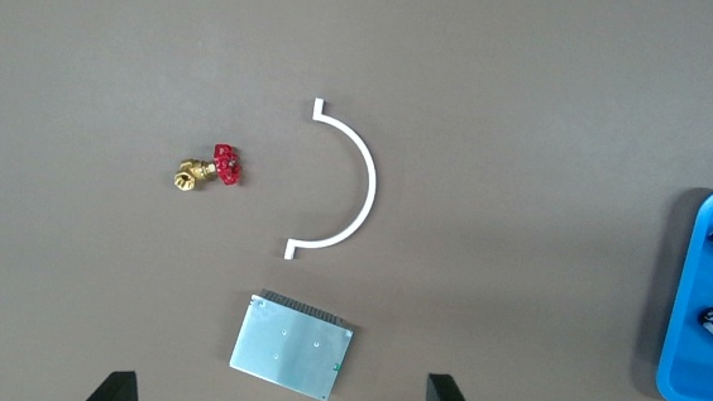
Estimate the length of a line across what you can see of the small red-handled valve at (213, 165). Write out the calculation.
Physical size: about 7.4 cm
Edge pixels: (179, 170), (239, 162)
Apparent size = sqrt((239 - 179)^2 + (170 - 162)^2) = 61 px
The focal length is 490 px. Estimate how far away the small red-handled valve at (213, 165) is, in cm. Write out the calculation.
Distance from the camera = focal length * physical size / apparent size = 490 * 7.4 / 61 = 59.4 cm
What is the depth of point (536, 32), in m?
0.57
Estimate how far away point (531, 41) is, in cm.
57.0
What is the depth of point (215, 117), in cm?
61.0
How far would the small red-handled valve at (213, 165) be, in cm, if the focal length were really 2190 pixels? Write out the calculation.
Distance from the camera = focal length * physical size / apparent size = 2190 * 7.4 / 61 = 265.7 cm
